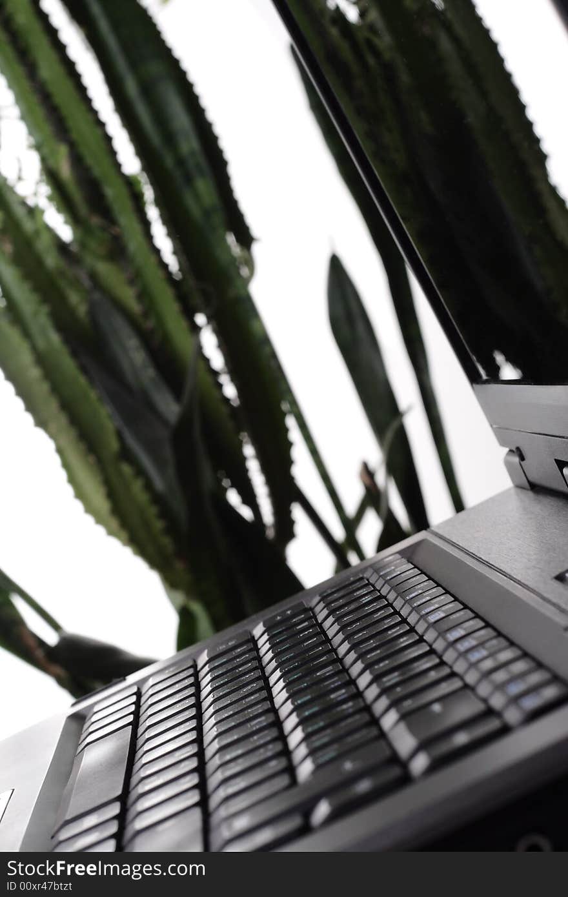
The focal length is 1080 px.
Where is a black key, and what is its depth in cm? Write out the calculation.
Position in the image: (295, 797)
Edge pixels: (211, 841), (374, 755)
Span in pixels = sqrt((374 - 211)^2 + (841 - 755)^2) = 184 px
True span: about 4.1 cm
Distance from the camera = focal length * true span / span in pixels = 1080 * 4.1 / 184 = 24.1 cm
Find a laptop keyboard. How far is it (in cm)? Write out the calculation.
Position in the image: (297, 719)
Edge pixels: (60, 809), (512, 644)
Span in pixels = sqrt((512 - 60)^2 + (809 - 644)^2) = 481 px
True span: about 11.9 cm
Distance from the camera = focal length * true span / span in pixels = 1080 * 11.9 / 481 = 26.7 cm
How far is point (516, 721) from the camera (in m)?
0.234
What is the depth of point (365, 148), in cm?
33.6
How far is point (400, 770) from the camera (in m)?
0.236
